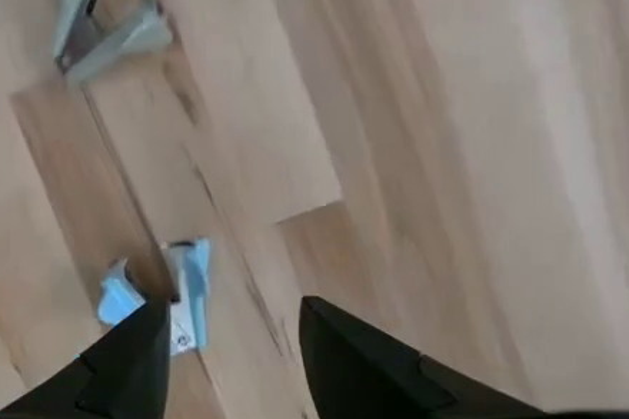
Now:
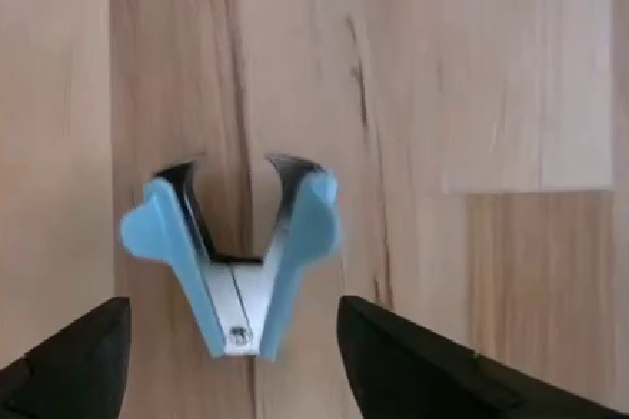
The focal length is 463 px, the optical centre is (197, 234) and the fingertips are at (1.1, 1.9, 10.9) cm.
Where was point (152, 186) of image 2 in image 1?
[110, 288]
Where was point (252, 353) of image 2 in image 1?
[193, 347]
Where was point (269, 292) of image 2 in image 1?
[189, 313]
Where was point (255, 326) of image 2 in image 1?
[189, 332]
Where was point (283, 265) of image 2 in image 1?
[192, 297]
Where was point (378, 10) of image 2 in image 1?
[196, 135]
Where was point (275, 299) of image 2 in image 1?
[194, 315]
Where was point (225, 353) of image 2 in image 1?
[178, 352]
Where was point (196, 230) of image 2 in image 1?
[140, 297]
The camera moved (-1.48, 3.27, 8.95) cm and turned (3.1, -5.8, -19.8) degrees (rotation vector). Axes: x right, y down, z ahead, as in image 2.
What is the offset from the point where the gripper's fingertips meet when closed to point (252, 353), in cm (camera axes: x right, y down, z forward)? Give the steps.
Same point in image 1: (193, 347)
Lens distortion: small
With the camera's turn undone = (193, 347) rotated by (-3.1, 5.8, 19.8) degrees = (196, 373)
Disparity in x = 196 − 252 = -56 px
Pixels from centre = 196 − 197 = -1 px
Depth = (focal length × move right − pixels from centre × move ahead) / disparity = (463 × (-1.48) − (-1) × 8.95) / (-56) = (-685.24 − (-8.95)) / (-56) = -676.29 / (-56) = 12.1 cm
Right of the camera = (x − centre x) × depth / focal length = (252 − 197) × 12.1 / 463 = 1.4 cm
Down from the camera = (y − centre y) × depth / focal length = (353 − 234) × 12.1 / 463 = 3.1 cm
Offset = (right, down, depth) − fingertips = (1.4, 3.1, 12.1) − (1.1, 1.9, 10.9) = (0.3, 1.2, 1.2) cm
Is that point where the fingertips would close? maybe
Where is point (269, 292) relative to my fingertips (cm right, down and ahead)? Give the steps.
Same point in image 1: (189, 313)
Lens distortion: small
With the camera's turn undone = (189, 313) rotated by (-3.1, 5.8, 19.8) degrees = (204, 339)
Disparity in x = 204 − 269 = -65 px
Pixels from centre = 204 − 197 = 7 px
Depth = (focal length × move right − pixels from centre × move ahead) / disparity = (463 × (-1.48) − 7 × 8.95) / (-65) = (-685.24 − 62.65) / (-65) = -747.89 / (-65) = 11.5 cm
Right of the camera = (x − centre x) × depth / focal length = (269 − 197) × 11.5 / 463 = 1.8 cm
Down from the camera = (y − centre y) × depth / focal length = (292 − 234) × 11.5 / 463 = 1.4 cm
Offset = (right, down, depth) − fingertips = (1.8, 1.4, 11.5) − (1.1, 1.9, 10.9) = (0.7, -0.5, 0.6) cm
Is that point where the fingertips would close? maybe
